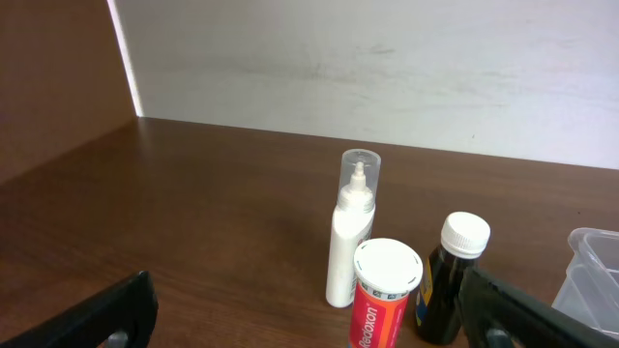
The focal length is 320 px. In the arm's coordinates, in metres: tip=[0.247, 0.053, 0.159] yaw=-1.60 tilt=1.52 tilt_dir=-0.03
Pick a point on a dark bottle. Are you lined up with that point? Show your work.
Dark bottle: pixel (450, 281)
Going straight down, the gripper lands: below the image
Offset right in the image ≈ 0.107 m
Offset up in the image ≈ 0.096 m
Image right, in the arm's axes = (cos(yaw), sin(yaw)) = (cos(-1.60), sin(-1.60)) = (-0.029, -1.000)
Image up, in the arm's axes = (-sin(yaw), cos(yaw)) = (1.000, -0.029)
Move = offset right × image right + offset up × image up = 0.107 × (-0.029, -1.000) + 0.096 × (1.000, -0.029) = (0.093, -0.110) m
Target = tip + move = (0.247, 0.053) + (0.093, -0.110) = (0.340, -0.057) m
Distance to move = √(0.093² + (-0.110)²) = 0.144 m
Lined up (within 0.02 m)? 0.144 ≥ 0.02, so no
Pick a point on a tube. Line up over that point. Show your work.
Tube: pixel (384, 294)
Going straight down, the gripper lands: below the image
Offset right in the image ≈ 0.044 m
Offset up in the image ≈ 0.050 m
Image right, in the arm's axes = (cos(yaw), sin(yaw)) = (cos(-1.60), sin(-1.60)) = (-0.029, -1.000)
Image up, in the arm's axes = (-sin(yaw), cos(yaw)) = (1.000, -0.029)
Move = offset right × image right + offset up × image up = 0.044 × (-0.029, -1.000) + 0.050 × (1.000, -0.029) = (0.049, -0.045) m
Target = tip + move = (0.247, 0.053) + (0.049, -0.045) = (0.296, 0.008) m
Distance to move = √(0.049² + (-0.045)²) = 0.067 m
Lined up before moving (within 0.02 m)? 0.067 ≥ 0.02, so no
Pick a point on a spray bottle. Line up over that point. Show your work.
Spray bottle: pixel (350, 232)
Going straight down, the gripper lands: below the image
Offset right in the image ≈ 0.034 m
Offset up in the image ≈ 0.121 m
Image right, in the arm's axes = (cos(yaw), sin(yaw)) = (cos(-1.60), sin(-1.60)) = (-0.029, -1.000)
Image up, in the arm's axes = (-sin(yaw), cos(yaw)) = (1.000, -0.029)
Move = offset right × image right + offset up × image up = 0.034 × (-0.029, -1.000) + 0.121 × (1.000, -0.029) = (0.120, -0.038) m
Target = tip + move = (0.247, 0.053) + (0.120, -0.038) = (0.367, 0.015) m
Distance to move = √(0.120² + (-0.038)²) = 0.126 m
Lined up before moving (within 0.02 m)? 0.126 ≥ 0.02, so no
